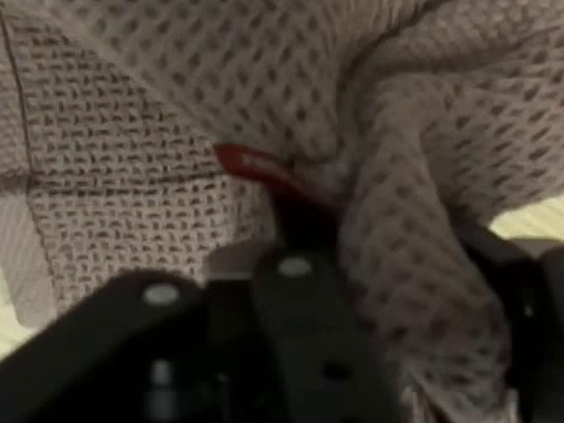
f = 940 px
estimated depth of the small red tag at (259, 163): 14.9 centimetres
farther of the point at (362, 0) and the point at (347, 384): the point at (362, 0)
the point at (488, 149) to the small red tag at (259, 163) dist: 3.7 centimetres
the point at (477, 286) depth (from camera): 13.7 centimetres
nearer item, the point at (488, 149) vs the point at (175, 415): the point at (175, 415)
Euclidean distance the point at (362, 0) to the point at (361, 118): 1.9 centimetres
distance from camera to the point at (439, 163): 15.4 centimetres
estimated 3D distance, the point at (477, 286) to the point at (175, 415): 4.6 centimetres
